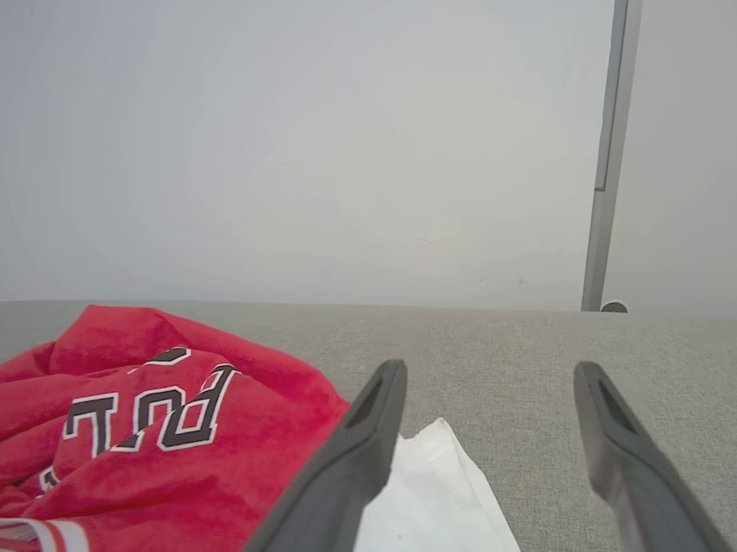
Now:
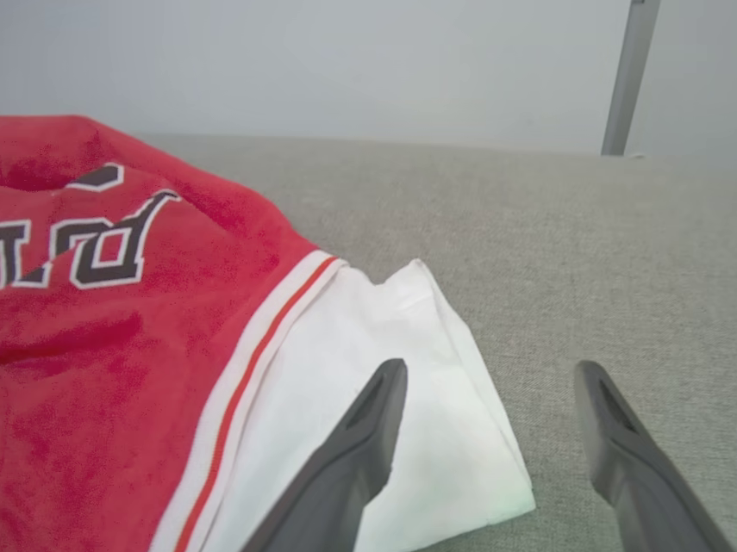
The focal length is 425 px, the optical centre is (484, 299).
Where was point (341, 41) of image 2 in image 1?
[362, 226]
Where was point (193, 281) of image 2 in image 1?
[256, 441]
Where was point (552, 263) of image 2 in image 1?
[549, 412]
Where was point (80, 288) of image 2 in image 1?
[164, 451]
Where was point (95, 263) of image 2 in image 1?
[178, 430]
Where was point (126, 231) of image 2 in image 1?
[204, 402]
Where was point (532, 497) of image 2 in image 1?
out of view
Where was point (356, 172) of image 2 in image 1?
[379, 338]
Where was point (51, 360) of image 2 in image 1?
[135, 513]
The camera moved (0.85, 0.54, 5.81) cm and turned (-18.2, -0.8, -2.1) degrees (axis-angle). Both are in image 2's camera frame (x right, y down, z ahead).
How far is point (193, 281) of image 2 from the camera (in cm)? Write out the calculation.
In image 1: (256, 441)
Lens distortion: small
Corrected for the turn = (256, 441) rotated by (18.2, 0.8, 2.1) degrees = (272, 293)
Disparity in x = 272 − 193 = 79 px
Pixels from centre = 272 − 484 = -212 px
Depth = (focal length × move right − pixels from centre × move ahead) ÷ disparity = (425 × 0.85 − (-212) × 5.81) ÷ 79 = (361.25 − (-1231.72)) ÷ 79 = 1592.97 ÷ 79 = 20.2 cm
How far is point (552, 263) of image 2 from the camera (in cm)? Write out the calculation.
In image 1: (549, 412)
Lens distortion: small
Corrected for the turn = (549, 412) rotated by (18.2, 0.8, 2.1) degrees = (551, 277)
Disparity in y = 277 − 263 = 14 px
Pixels from centre = 277 − 299 = -22 px
Depth = (focal length × move down − pixels from centre × move ahead) ÷ disparity = (425 × 0.54 − (-22) × 5.81) ÷ 14 = (229.5 − (-127.82)) ÷ 14 = 357.32 ÷ 14 = 25.5 cm
